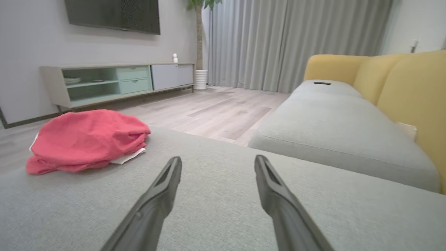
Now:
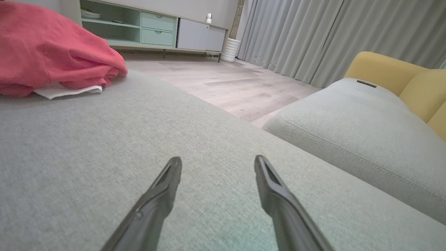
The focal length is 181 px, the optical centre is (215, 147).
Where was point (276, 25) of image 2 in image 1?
[234, 49]
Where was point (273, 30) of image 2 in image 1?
[233, 54]
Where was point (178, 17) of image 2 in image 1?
[149, 64]
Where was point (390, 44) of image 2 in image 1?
[334, 42]
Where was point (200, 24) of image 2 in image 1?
[169, 65]
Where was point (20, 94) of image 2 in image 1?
[104, 165]
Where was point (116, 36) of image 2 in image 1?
[98, 93]
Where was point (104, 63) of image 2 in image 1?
[142, 132]
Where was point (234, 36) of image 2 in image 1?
[200, 67]
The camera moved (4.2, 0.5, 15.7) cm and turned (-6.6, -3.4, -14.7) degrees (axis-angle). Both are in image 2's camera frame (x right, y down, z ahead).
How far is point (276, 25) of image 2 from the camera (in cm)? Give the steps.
Match in image 1: (234, 49)
Lens distortion: small
With the camera's turn undone = (234, 49) rotated by (6.6, 3.4, 14.7) degrees = (276, 29)
Disparity in y = 29 − 25 = 4 px, too small to triangulate
Depth by eye ≈ 329.0 cm
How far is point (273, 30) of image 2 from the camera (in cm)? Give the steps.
Match in image 1: (233, 54)
Lens distortion: small
With the camera's turn undone = (233, 54) rotated by (6.6, 3.4, 14.7) degrees = (273, 35)
Disparity in y = 35 − 30 = 5 px, too small to triangulate
Depth by eye ≈ 334.8 cm
